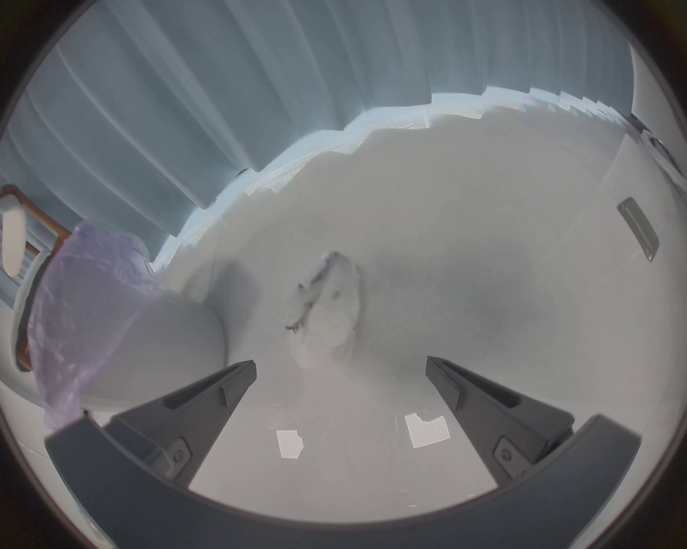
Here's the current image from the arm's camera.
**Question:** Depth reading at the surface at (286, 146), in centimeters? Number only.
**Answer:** 39.8

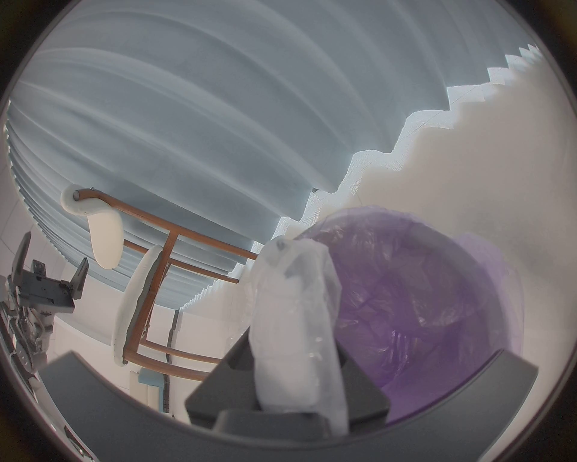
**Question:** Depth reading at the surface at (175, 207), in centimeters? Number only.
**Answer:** 53.0

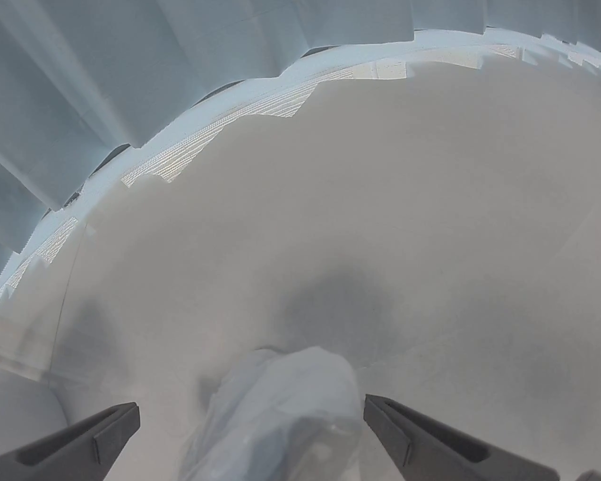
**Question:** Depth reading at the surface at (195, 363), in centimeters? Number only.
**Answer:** 12.8

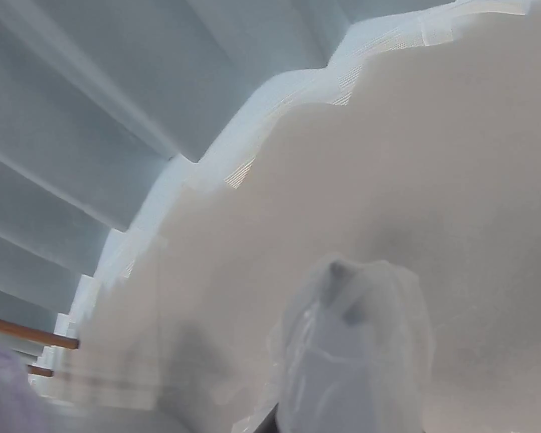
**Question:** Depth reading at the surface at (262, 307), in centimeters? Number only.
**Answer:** 23.2

